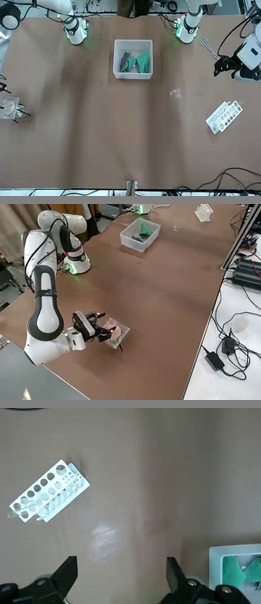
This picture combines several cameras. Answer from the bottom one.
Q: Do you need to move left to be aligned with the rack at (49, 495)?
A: Yes.
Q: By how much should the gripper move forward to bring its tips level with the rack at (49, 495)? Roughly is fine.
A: 33 centimetres.
